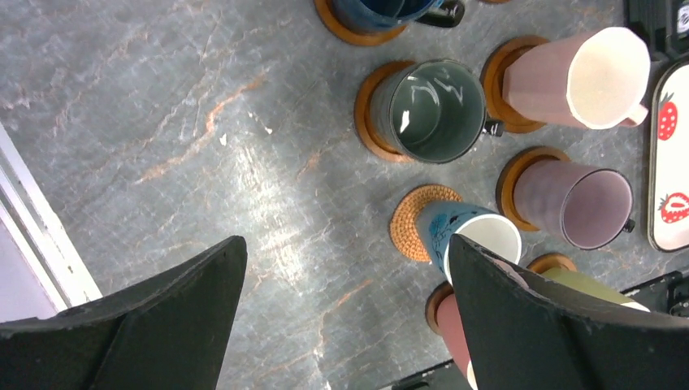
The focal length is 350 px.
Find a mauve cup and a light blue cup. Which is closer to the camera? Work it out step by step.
Mauve cup: at (584, 211), depth ≈ 40.2 cm
Light blue cup: at (446, 218), depth ≈ 34.2 cm
Compare the depths: 34.2 < 40.2
Closer: light blue cup
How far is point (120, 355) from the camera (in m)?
0.067
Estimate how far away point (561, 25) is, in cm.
40.4
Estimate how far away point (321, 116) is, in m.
0.380
